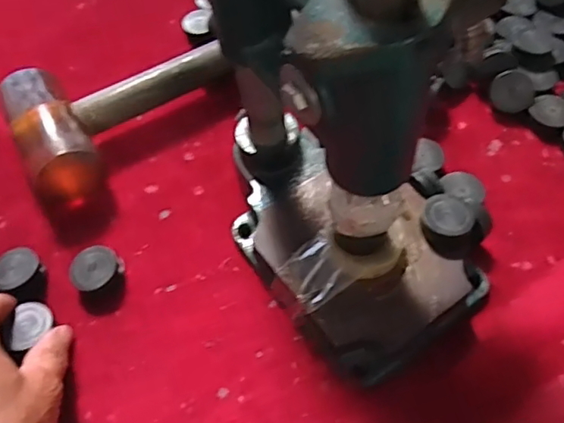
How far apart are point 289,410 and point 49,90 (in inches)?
11.79

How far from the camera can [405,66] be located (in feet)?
0.712

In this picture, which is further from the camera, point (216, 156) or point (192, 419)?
point (216, 156)

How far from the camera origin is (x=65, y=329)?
1.204 ft

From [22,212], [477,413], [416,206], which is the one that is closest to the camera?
[477,413]

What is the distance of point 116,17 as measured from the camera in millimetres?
547

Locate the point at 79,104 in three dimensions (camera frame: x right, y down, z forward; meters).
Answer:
(-0.154, -0.081, 0.428)

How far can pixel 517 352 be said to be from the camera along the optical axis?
0.355 meters

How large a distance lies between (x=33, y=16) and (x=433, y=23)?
0.485 m

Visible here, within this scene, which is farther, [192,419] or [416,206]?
[416,206]

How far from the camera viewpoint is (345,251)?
1.156 feet

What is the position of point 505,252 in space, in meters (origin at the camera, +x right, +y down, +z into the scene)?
(0.156, 0.029, 0.394)

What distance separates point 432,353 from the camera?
1.167 feet

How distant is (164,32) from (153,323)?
28.5cm

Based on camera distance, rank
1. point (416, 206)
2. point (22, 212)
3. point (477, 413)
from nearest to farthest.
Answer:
1. point (477, 413)
2. point (416, 206)
3. point (22, 212)

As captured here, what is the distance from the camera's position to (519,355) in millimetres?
354

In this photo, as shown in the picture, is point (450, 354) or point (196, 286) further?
point (196, 286)

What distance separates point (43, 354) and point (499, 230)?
31.6 centimetres

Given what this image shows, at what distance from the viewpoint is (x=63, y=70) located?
513 mm

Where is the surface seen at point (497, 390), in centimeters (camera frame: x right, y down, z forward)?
(13.2, 11.0, 34.5)

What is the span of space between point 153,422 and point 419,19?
0.277m

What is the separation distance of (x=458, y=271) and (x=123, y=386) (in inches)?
8.85

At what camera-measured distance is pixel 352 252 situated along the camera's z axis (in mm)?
352
